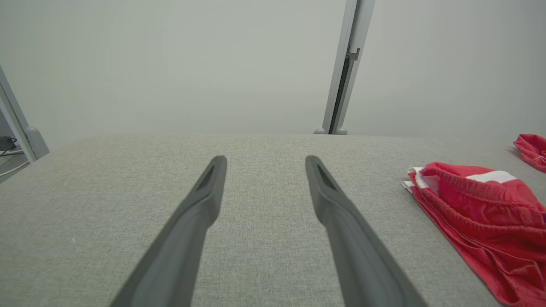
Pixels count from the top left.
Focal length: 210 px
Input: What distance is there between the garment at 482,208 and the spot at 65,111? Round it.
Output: Roughly 100 cm
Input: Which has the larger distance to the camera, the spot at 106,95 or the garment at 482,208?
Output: The spot at 106,95
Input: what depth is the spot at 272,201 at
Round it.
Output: Roughly 24 cm
